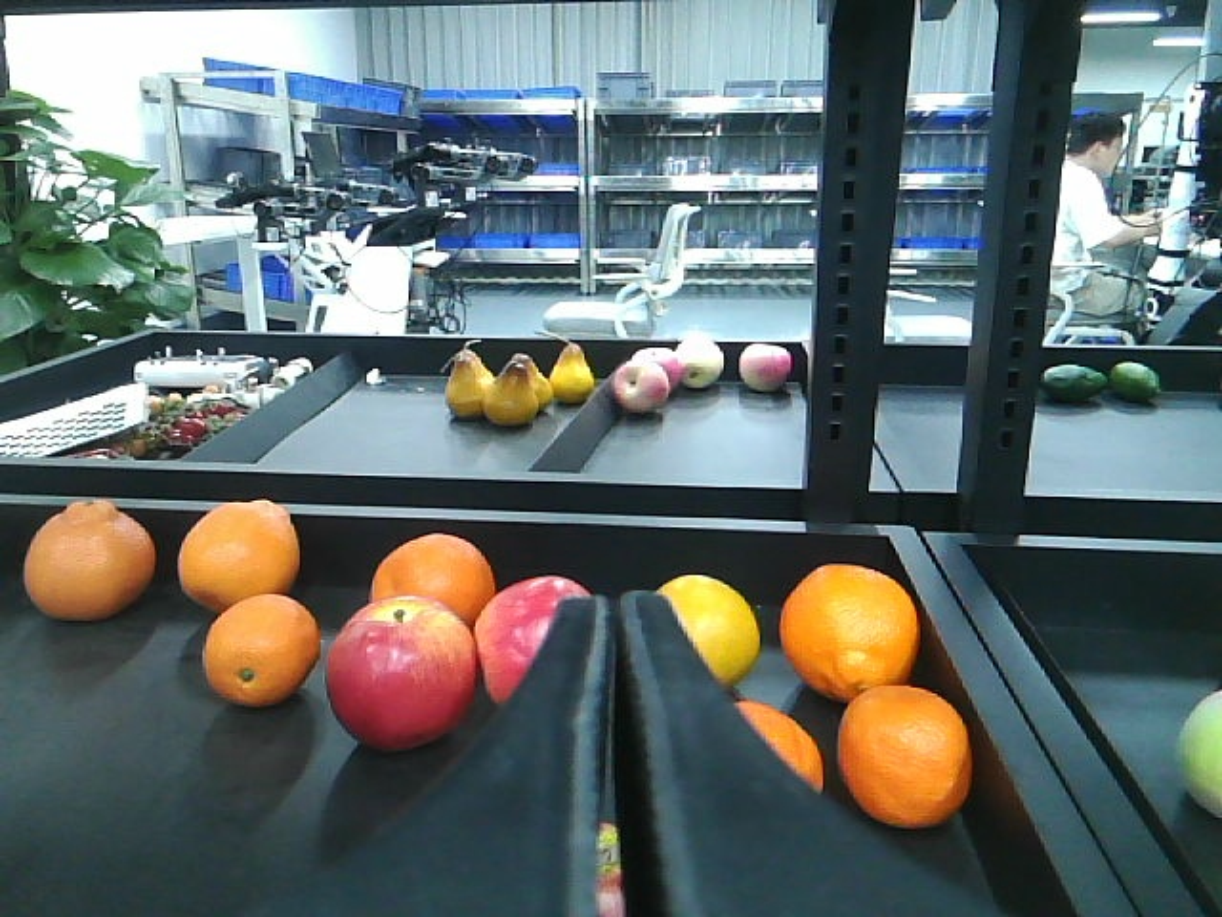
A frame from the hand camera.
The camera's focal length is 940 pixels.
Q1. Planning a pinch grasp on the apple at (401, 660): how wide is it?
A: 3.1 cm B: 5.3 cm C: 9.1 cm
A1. C

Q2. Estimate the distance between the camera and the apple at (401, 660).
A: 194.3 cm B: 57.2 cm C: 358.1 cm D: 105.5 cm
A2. B

